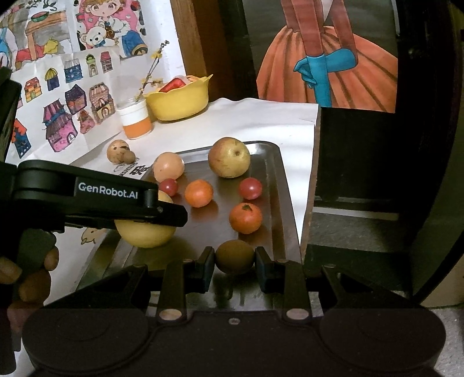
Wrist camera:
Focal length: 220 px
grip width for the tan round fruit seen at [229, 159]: 5 cm
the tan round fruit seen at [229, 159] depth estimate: 25 cm
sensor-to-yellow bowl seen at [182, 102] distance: 53 cm
